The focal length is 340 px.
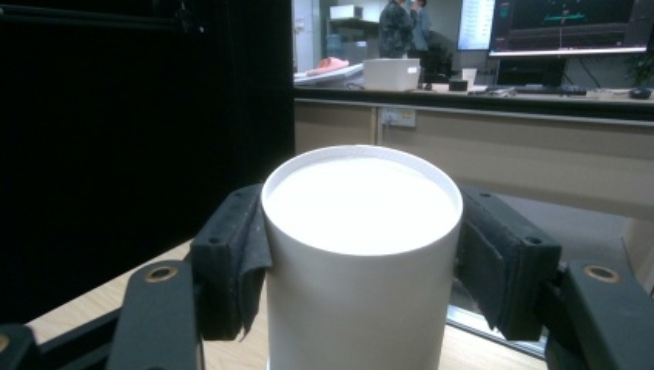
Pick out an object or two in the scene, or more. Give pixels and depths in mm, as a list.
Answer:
- wooden counter [494,145]: 1303 mm
- top white cup [363,255]: 71 mm

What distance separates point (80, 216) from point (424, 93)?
3.735 ft

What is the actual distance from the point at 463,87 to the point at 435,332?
1.316 m

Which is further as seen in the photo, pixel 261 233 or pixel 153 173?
pixel 153 173

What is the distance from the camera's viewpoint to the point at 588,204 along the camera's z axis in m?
1.188

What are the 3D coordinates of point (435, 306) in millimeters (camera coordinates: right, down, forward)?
(28, 31, 84)

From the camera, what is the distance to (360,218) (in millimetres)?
82

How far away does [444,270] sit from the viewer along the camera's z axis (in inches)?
3.23

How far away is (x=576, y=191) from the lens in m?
1.193

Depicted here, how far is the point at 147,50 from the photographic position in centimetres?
110.7

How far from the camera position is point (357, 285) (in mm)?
74

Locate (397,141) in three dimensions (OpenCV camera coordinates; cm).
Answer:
(32.8, -20.6, 156.3)

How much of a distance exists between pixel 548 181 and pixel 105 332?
1453 mm

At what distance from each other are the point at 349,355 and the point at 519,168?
140.6 centimetres

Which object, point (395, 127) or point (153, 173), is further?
point (395, 127)

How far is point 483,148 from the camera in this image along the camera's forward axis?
133.0cm

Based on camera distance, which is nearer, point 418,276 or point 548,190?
point 418,276

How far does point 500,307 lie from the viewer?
0.075m
